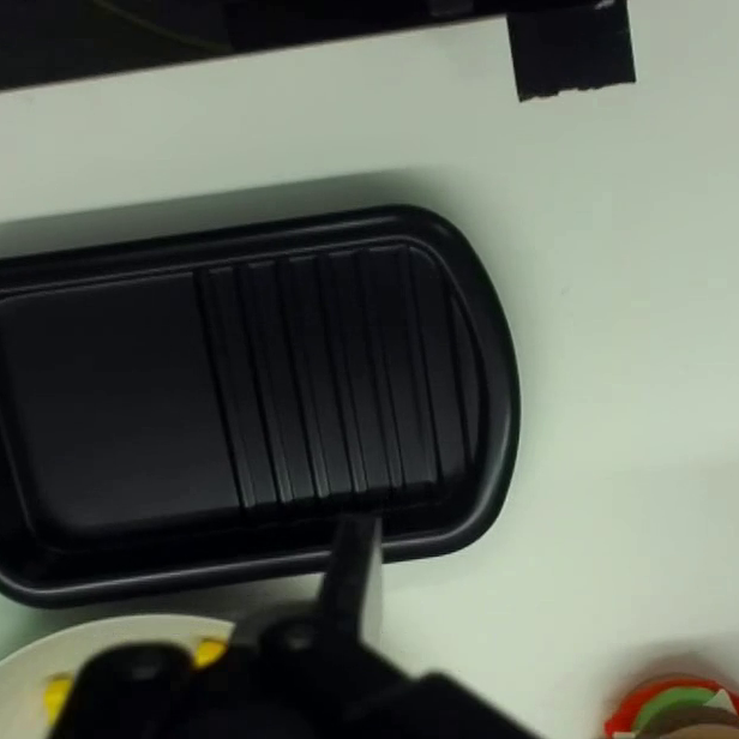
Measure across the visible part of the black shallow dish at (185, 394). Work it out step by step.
Real size ≈ 15.1 cm
Edges: (190, 235), (237, 581)
Size in the image = √((237 - 190)² + (581 - 235)²) = 349 px
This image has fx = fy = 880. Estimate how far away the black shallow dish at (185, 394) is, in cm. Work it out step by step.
Depth = focal length · real size / size in the image = 880 · 15.1 / 349 = 38.1 cm
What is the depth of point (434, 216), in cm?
36.5
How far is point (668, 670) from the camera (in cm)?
44.0
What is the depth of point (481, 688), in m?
0.44
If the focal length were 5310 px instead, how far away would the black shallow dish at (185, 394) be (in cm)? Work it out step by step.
Depth = focal length · real size / size in the image = 5310 · 15.1 / 349 = 229.7 cm
